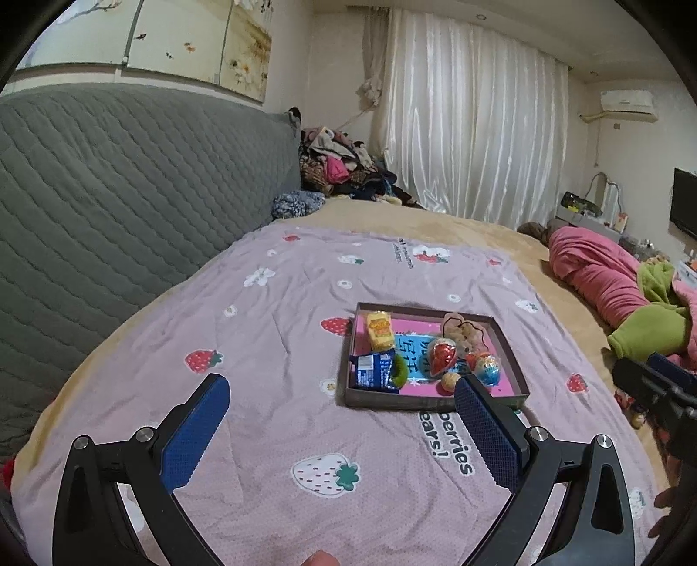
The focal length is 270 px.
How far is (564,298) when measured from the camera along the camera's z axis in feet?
2.324

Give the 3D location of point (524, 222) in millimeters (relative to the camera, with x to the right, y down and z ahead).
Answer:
(2051, -867, 2482)

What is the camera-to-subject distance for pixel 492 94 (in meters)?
1.814

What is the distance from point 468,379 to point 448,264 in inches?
30.66

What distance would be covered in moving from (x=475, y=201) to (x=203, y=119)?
8.443ft

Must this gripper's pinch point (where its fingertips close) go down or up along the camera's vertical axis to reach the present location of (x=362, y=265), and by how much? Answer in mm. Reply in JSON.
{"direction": "up", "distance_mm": 126}

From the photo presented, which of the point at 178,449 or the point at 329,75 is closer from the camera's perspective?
the point at 178,449

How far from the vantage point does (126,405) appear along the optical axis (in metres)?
0.270

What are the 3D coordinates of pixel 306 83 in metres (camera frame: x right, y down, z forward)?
(-0.391, -2.176, 2.071)

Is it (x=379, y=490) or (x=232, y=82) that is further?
(x=232, y=82)

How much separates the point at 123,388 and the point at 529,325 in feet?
2.736

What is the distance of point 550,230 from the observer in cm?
128.9

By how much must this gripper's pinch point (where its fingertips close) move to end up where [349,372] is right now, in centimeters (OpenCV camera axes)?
(0.7, 7.4, 25.8)

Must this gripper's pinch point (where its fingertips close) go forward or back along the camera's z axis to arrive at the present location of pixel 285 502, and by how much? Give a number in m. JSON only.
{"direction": "forward", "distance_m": 0.095}

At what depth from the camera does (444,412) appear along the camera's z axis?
0.362 metres

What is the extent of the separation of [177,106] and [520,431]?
94.4cm

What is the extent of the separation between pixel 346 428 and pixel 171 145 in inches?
31.41

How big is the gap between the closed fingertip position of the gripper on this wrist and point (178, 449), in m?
0.086

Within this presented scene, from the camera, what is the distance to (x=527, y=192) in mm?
2316

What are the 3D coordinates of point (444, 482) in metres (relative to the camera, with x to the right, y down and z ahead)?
(0.121, 0.223, 0.254)

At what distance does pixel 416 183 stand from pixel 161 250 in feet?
7.619

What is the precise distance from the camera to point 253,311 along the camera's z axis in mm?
531

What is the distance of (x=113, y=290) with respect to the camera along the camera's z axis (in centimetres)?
42.1

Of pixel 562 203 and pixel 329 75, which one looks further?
pixel 562 203

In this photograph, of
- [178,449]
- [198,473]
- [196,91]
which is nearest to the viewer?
[178,449]

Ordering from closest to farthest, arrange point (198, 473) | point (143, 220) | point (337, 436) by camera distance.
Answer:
point (198, 473), point (337, 436), point (143, 220)

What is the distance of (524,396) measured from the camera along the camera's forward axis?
0.343 metres
